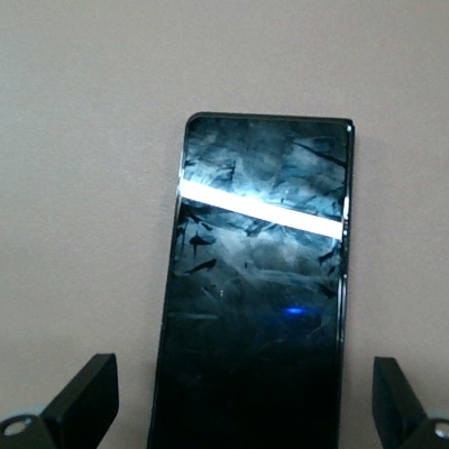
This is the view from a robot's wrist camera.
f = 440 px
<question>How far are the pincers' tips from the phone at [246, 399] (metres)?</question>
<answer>0.011 metres</answer>
